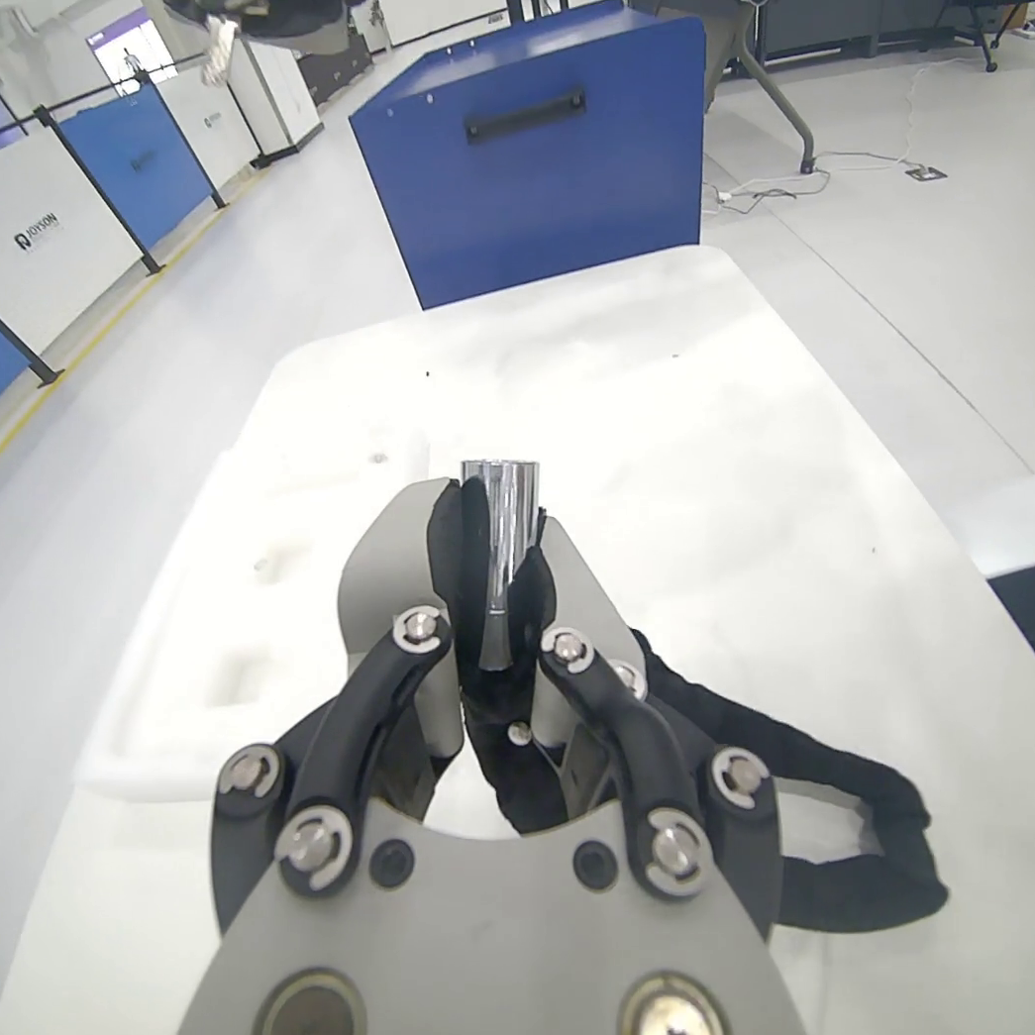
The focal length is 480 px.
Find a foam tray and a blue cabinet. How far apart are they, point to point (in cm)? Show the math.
Foam tray: pixel (221, 611), depth ≈ 34.9 cm
Blue cabinet: pixel (538, 176), depth ≈ 57.1 cm
Gap in the image plane ≈ 56.0 cm
Depth gap = 57.1 - 34.9 = 22.2 cm
Total distance = √(gap in the image plane² + depth gap²) = √(56.0² + 22.2²) = 60.2 cm
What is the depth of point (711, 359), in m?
0.434
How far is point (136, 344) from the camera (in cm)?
261.8
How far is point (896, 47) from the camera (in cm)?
296.1
